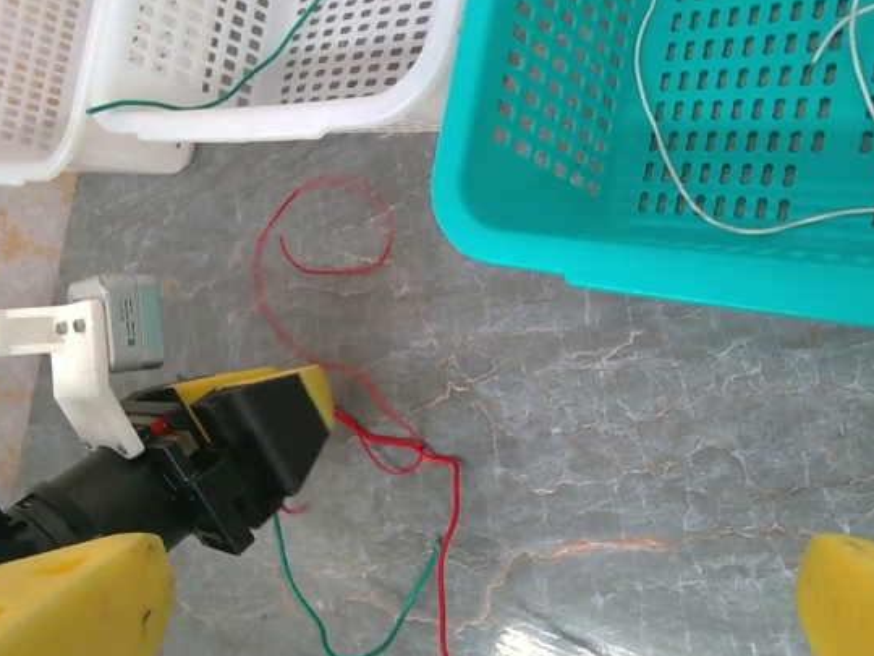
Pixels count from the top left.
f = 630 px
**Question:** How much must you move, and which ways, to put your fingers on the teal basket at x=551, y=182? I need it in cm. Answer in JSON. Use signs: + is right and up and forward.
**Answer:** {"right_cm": 3.0, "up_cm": 0.8, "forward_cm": 20.9}

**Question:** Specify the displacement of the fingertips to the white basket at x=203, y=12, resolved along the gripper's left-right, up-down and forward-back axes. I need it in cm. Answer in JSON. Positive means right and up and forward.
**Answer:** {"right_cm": -18.3, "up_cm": 7.8, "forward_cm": 39.2}

